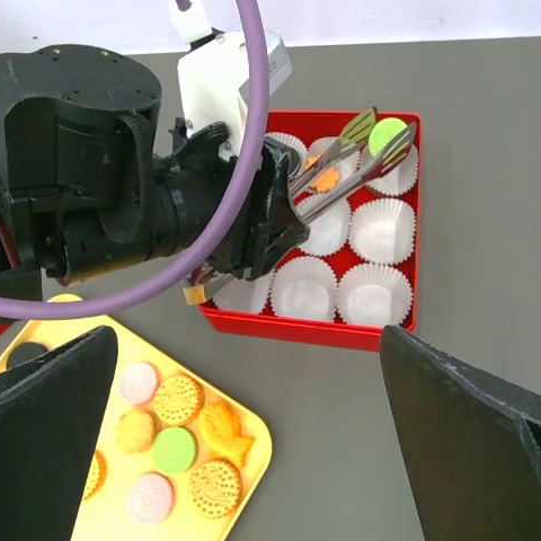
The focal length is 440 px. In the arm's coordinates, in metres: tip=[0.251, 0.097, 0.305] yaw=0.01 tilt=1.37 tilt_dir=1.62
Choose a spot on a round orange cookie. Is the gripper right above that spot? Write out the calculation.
Round orange cookie: pixel (179, 395)
Going straight down, the gripper lands at: (304, 445)
Gap right in the image ≈ -0.118 m
Gap up in the image ≈ 0.047 m
Image right, in the arm's axes = (cos(yaw), sin(yaw)) = (cos(0.01), sin(0.01)) = (1.000, 0.010)
Image up, in the arm's axes = (-sin(yaw), cos(yaw)) = (-0.010, 1.000)
Move = gap right * image right + gap up * image up = -0.118 * (1.000, 0.010) + 0.047 * (-0.010, 1.000) = (-0.118, 0.046) m
Target = tip + move = (0.251, 0.097) + (-0.118, 0.046) = (0.133, 0.143) m
Distance to move = sqrt((-0.118)^2 + 0.046^2) = 0.127 m
Lined up (within 0.02 m)? 0.127 >= 0.02, so no
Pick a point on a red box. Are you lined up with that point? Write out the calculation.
Red box: pixel (309, 126)
Going straight down, the gripper lands at: (304, 445)
Gap right in the image ≈ 0.027 m
Gap up in the image ≈ 0.344 m
Image right, in the arm's axes = (cos(yaw), sin(yaw)) = (cos(0.01), sin(0.01)) = (1.000, 0.010)
Image up, in the arm's axes = (-sin(yaw), cos(yaw)) = (-0.010, 1.000)
Move = gap right * image right + gap up * image up = 0.027 * (1.000, 0.010) + 0.344 * (-0.010, 1.000) = (0.024, 0.344) m
Target = tip + move = (0.251, 0.097) + (0.024, 0.344) = (0.275, 0.441) m
Distance to move = sqrt(0.024^2 + 0.344^2) = 0.345 m
Lined up (within 0.02 m)? 0.345 >= 0.02, so no
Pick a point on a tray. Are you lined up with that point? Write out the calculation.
Tray: pixel (104, 515)
Going straight down, the gripper lands at: (304, 445)
Gap right in the image ≈ -0.188 m
Gap up in the image ≈ -0.058 m
Image right, in the arm's axes = (cos(yaw), sin(yaw)) = (cos(0.01), sin(0.01)) = (1.000, 0.010)
Image up, in the arm's axes = (-sin(yaw), cos(yaw)) = (-0.010, 1.000)
Move = gap right * image right + gap up * image up = -0.188 * (1.000, 0.010) + (-0.058) * (-0.010, 1.000) = (-0.187, -0.060) m
Target = tip + move = (0.251, 0.097) + (-0.187, -0.060) = (0.064, 0.037) m
Distance to move = sqrt((-0.187)^2 + (-0.060)^2) = 0.196 m
Lined up (within 0.02 m)? 0.196 >= 0.02, so no
